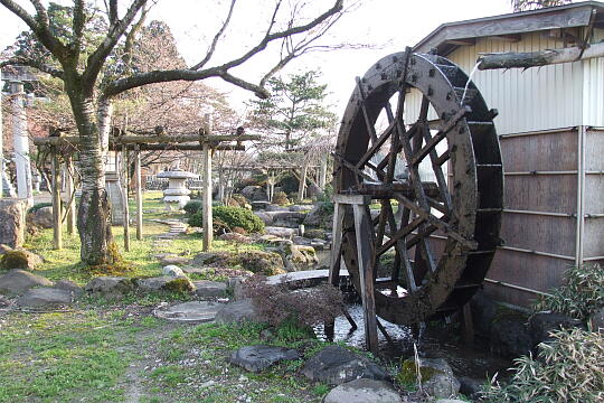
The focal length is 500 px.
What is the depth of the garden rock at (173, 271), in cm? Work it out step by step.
Endpoints: (161, 271), (185, 274)
Physical span ≈ 37.0 cm
Span in the image = sqrt((185 - 161)^2 + (274 - 271)^2) = 24 px
Depth = focal length * physical span / span in the image = 500 * 37.0 / 24 = 770.8 cm
